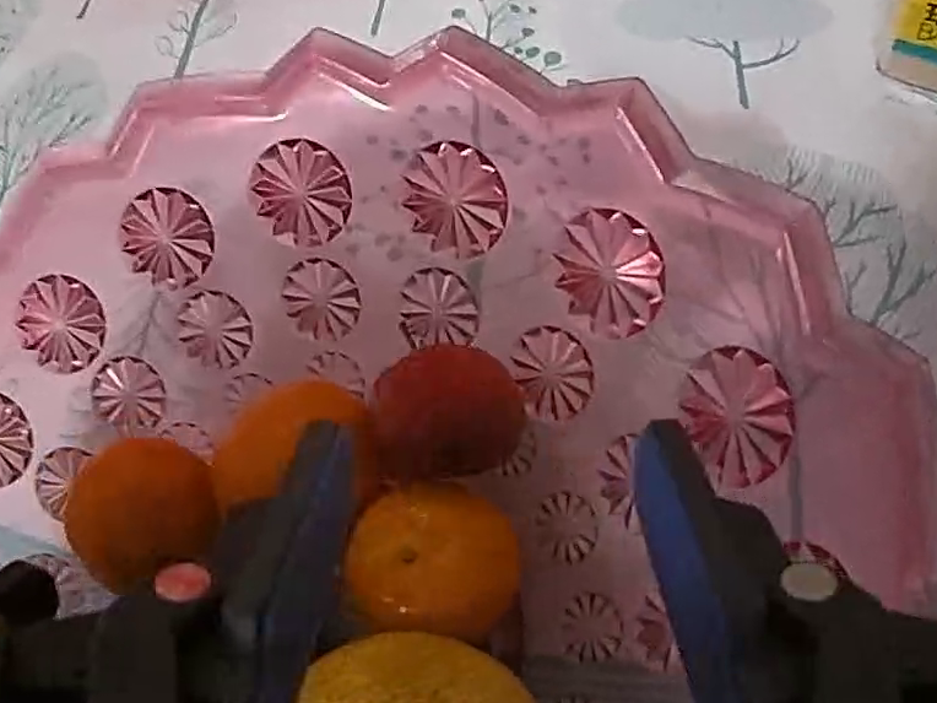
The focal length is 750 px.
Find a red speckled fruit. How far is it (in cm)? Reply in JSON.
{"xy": [444, 407], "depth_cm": 16.3}
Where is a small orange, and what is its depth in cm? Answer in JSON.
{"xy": [137, 502], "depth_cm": 16.1}
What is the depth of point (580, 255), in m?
0.172
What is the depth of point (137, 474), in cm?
16.5
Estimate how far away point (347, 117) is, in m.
0.186
